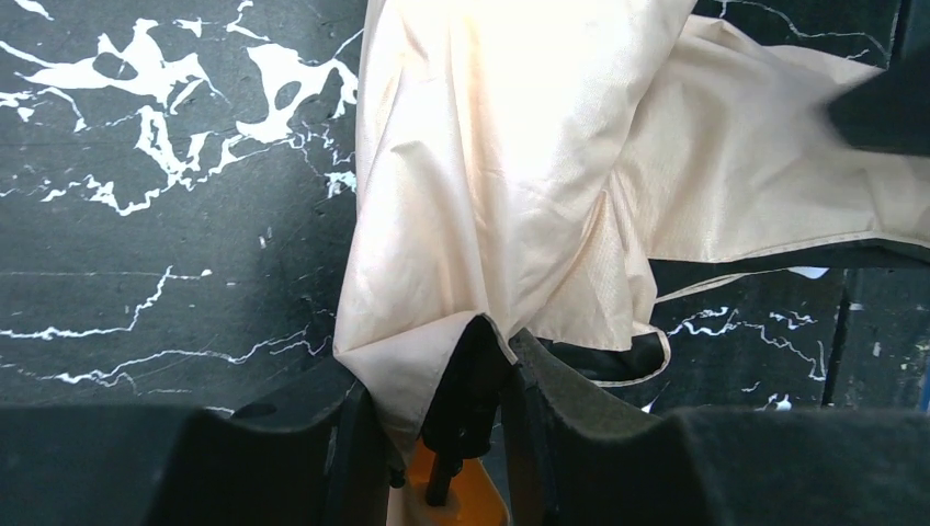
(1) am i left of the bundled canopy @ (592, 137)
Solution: yes
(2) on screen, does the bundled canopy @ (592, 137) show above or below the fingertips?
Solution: above
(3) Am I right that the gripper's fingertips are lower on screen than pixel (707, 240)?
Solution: yes
